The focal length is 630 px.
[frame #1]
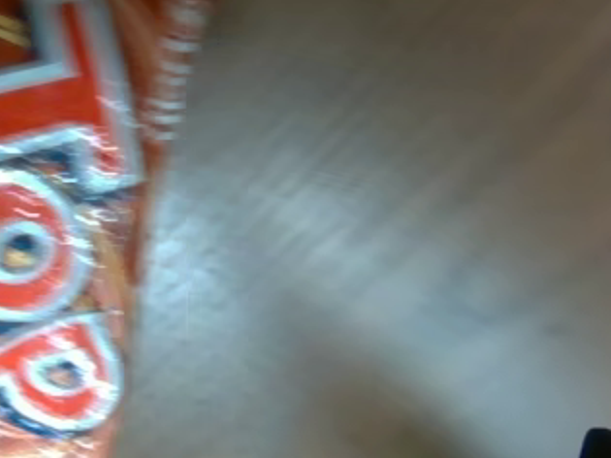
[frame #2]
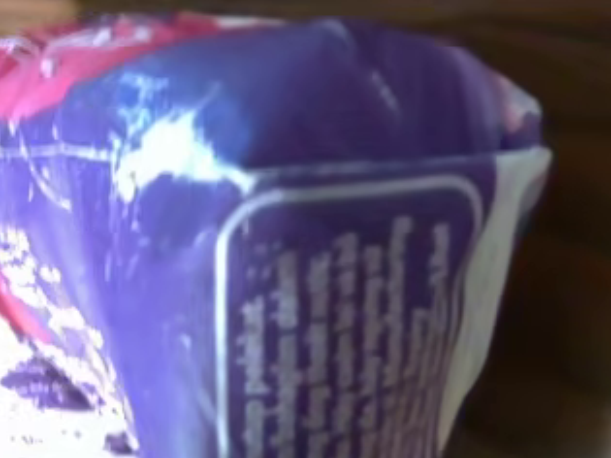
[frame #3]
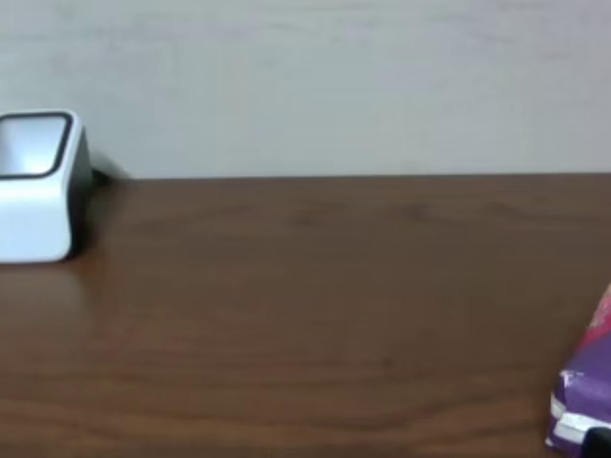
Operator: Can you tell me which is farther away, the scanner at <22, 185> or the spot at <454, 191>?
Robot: The spot at <454, 191> is further away.
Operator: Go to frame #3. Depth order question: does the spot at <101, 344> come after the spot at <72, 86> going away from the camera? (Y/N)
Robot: N.
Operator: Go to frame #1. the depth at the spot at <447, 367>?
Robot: That's 7.9 inches.
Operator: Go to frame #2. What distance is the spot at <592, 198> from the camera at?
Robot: Roughly 3.5 inches.
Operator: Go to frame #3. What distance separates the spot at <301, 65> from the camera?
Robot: It's roughly 22.6 inches from the lens.
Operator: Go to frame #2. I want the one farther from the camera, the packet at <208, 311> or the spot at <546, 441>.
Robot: The spot at <546, 441> sits farther back.
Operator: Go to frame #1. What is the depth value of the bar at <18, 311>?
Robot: About 4.4 inches.
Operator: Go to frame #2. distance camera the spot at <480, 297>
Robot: That's 2.6 inches.
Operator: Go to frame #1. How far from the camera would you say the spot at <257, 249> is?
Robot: I'd say 5.9 inches.
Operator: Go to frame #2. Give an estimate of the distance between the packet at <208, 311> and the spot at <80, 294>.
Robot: Looks like 0.9 inches.
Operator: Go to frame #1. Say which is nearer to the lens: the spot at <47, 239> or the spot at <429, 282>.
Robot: The nearer one is the spot at <47, 239>.
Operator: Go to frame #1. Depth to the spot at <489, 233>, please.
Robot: It's 7.1 inches away.
